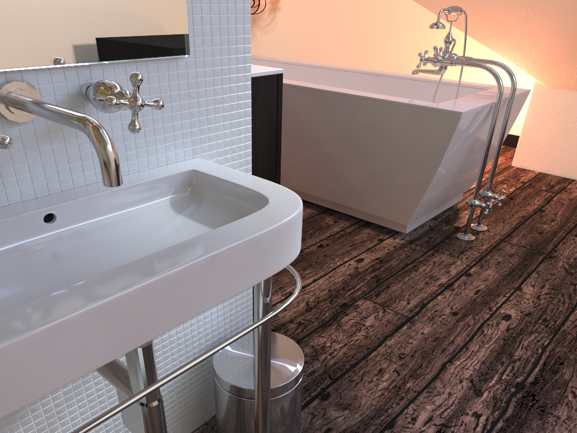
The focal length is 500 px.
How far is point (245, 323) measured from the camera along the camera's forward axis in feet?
4.39

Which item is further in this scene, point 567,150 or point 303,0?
point 303,0

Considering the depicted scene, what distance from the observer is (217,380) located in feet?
3.77

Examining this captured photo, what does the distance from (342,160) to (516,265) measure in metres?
0.92

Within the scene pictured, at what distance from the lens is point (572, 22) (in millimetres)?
2772

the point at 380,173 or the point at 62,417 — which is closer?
the point at 62,417

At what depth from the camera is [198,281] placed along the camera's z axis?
62 cm

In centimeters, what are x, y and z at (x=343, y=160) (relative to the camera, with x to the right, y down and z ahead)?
(27, -37, 242)

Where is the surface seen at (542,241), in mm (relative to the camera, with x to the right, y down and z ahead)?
(1243, 22, 2444)

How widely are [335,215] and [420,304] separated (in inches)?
34.7

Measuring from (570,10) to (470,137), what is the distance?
1216 millimetres

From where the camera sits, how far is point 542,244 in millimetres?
2411

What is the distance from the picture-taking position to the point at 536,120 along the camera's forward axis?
3.34 m

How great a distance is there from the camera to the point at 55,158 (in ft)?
2.55

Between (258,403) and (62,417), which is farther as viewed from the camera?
(62,417)

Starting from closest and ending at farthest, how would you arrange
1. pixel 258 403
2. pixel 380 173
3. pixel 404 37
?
pixel 258 403 → pixel 380 173 → pixel 404 37

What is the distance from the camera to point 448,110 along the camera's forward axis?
6.49 feet

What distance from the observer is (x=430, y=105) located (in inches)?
80.9

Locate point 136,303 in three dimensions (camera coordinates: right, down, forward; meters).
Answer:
(-0.17, 0.07, 0.56)

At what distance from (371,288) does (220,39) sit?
1297 mm

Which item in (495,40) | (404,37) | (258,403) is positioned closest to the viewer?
(258,403)

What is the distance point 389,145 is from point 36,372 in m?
1.93

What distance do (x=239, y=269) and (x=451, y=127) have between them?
1.58 meters
